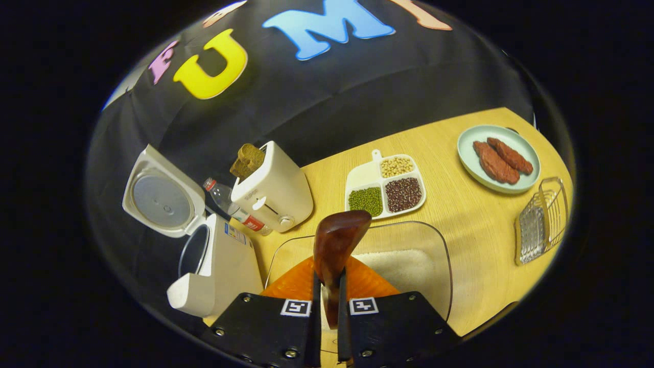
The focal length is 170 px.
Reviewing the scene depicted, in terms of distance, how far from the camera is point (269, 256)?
366 mm

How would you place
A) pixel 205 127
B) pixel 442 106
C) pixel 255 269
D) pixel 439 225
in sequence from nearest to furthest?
pixel 439 225
pixel 255 269
pixel 442 106
pixel 205 127

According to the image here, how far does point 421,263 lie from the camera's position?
7.11 inches

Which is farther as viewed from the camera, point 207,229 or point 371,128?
point 371,128

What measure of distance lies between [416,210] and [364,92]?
426 mm

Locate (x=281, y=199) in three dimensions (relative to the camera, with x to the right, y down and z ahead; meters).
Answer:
(-0.095, 0.026, 0.325)

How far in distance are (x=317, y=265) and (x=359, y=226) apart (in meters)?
0.044

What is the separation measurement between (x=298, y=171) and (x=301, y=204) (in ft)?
0.469

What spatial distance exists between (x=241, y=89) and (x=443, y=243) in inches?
27.49

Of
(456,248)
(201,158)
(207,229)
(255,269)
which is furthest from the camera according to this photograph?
(201,158)

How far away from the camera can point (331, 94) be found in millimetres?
442

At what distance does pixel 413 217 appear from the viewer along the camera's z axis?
0.250 meters

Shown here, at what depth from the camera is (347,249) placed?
85 millimetres

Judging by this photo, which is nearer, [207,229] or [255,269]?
[207,229]

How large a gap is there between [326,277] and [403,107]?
57.0 cm

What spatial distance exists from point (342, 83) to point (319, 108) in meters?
0.120

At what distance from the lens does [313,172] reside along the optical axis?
52.5 centimetres

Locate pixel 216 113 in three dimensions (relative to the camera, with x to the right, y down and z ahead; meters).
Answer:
(-0.413, -0.315, 0.444)

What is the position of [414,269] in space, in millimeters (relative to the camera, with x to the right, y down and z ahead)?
(122, 130, 180)

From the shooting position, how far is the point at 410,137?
0.390 m

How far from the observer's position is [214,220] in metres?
0.290

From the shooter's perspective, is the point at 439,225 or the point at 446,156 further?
the point at 446,156

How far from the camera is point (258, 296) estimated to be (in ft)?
0.218
